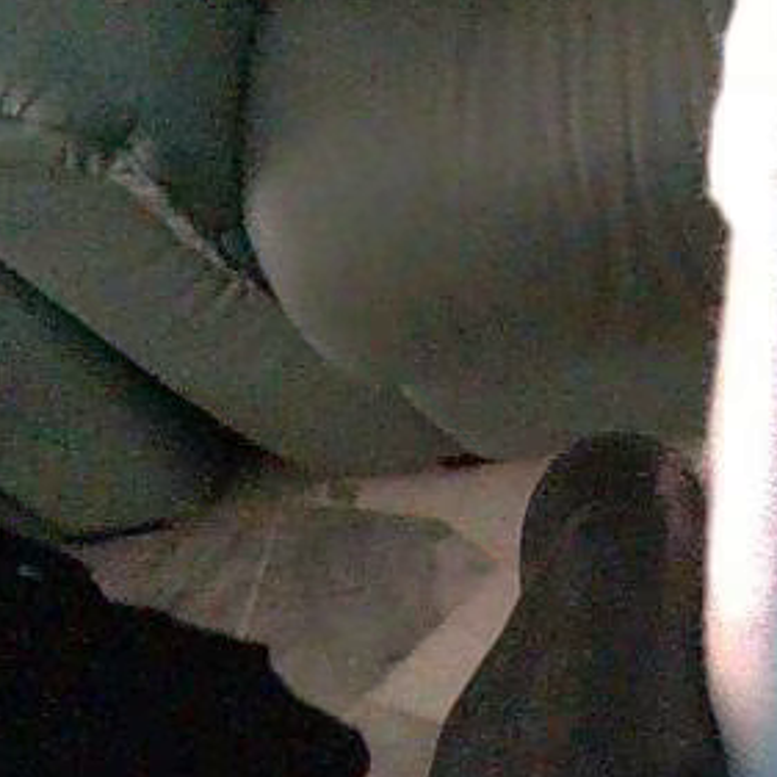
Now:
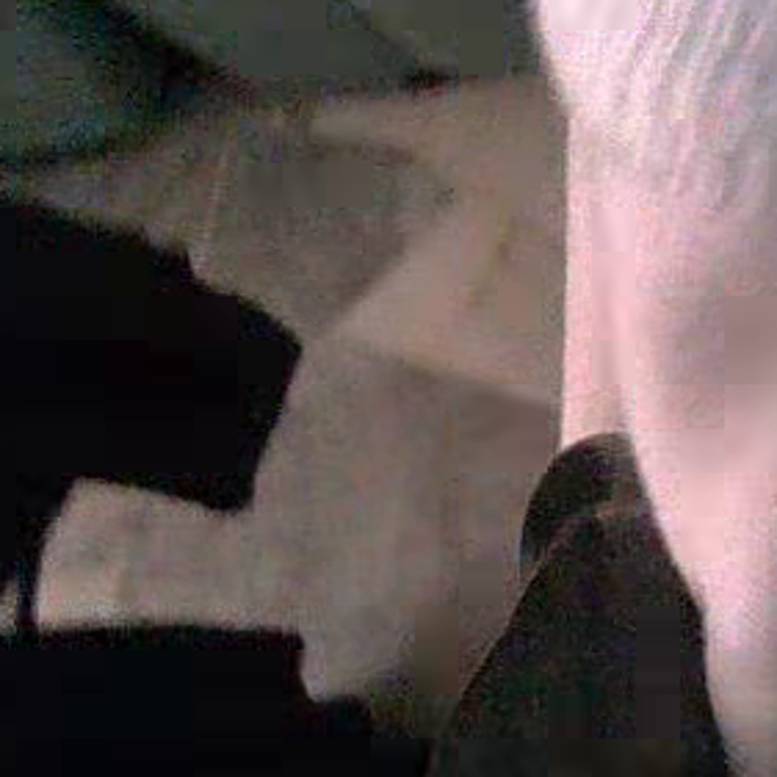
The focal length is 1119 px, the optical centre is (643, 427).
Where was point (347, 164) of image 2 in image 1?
[387, 537]
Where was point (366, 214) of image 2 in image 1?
[405, 584]
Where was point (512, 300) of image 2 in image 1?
hidden
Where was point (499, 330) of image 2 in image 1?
hidden
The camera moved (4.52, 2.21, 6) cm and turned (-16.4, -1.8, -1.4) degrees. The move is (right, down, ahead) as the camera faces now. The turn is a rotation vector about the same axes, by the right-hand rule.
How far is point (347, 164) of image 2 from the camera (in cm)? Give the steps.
In image 1: (387, 537)
Lens distortion: small
Corrected for the turn = (387, 537) rotated by (16.4, 1.8, 1.4) degrees = (422, 208)
Disparity in x = 422 − 347 = 75 px
Pixels from centre = 422 − 643 = -221 px
Depth = (focal length × move right − pixels from centre × move ahead) ÷ disparity = (1119 × 4.52 − (-221) × 6) ÷ 75 = (5057.88 − (-1326)) ÷ 75 = 6383.88 ÷ 75 = 85.1 cm
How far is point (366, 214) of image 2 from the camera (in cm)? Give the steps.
In image 1: (405, 584)
Lens distortion: small
Corrected for the turn = (405, 584) rotated by (16.4, 1.8, 1.4) degrees = (442, 256)
Disparity in x = 442 − 366 = 76 px
Pixels from centre = 442 − 643 = -201 px
Depth = (focal length × move right − pixels from centre × move ahead) ÷ disparity = (1119 × 4.52 − (-201) × 6) ÷ 76 = (5057.88 − (-1206)) ÷ 76 = 6263.88 ÷ 76 = 82.4 cm
